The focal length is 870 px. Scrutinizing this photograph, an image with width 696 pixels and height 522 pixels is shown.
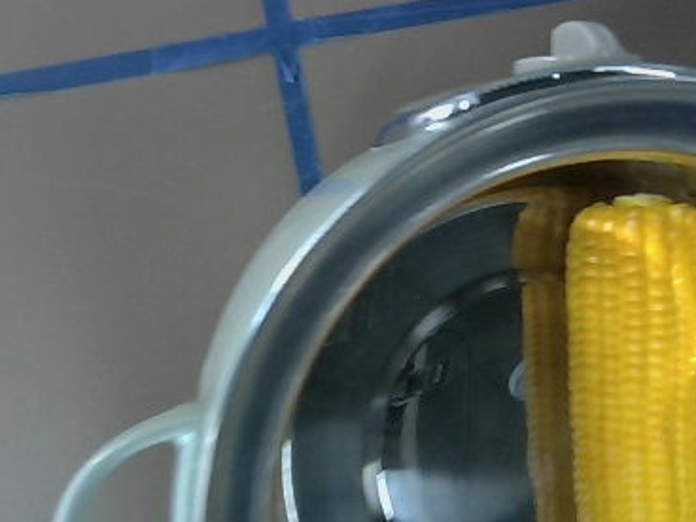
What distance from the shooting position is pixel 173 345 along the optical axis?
1.123ft

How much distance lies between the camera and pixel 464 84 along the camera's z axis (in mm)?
350

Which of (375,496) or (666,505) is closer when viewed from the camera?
(666,505)

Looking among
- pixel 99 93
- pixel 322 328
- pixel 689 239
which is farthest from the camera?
pixel 99 93

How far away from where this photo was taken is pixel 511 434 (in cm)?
32.2

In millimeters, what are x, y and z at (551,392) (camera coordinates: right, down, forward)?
(74, 48, 317)

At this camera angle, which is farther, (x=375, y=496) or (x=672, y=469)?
(x=375, y=496)

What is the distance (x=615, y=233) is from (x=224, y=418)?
0.134 metres

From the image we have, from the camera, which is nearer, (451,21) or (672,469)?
(672,469)

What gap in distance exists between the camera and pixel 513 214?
11.95 inches

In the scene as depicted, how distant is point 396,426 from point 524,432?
0.048 metres

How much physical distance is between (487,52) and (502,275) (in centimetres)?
9.7

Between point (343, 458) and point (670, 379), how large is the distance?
11.2cm

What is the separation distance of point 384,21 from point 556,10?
0.071 meters

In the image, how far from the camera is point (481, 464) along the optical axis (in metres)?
0.322

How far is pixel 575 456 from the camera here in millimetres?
289

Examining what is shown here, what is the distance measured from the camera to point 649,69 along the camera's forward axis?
0.732 ft

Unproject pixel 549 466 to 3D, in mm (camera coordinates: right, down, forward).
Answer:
(74, 75, 319)

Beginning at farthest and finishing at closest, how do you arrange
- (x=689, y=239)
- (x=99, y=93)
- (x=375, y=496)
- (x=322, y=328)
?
(x=99, y=93)
(x=375, y=496)
(x=689, y=239)
(x=322, y=328)

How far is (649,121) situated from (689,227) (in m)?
0.054

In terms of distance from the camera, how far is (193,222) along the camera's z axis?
341 millimetres

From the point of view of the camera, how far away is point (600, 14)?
1.164ft

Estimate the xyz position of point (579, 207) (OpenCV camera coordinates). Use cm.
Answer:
(7.8, -1.8, 29.4)
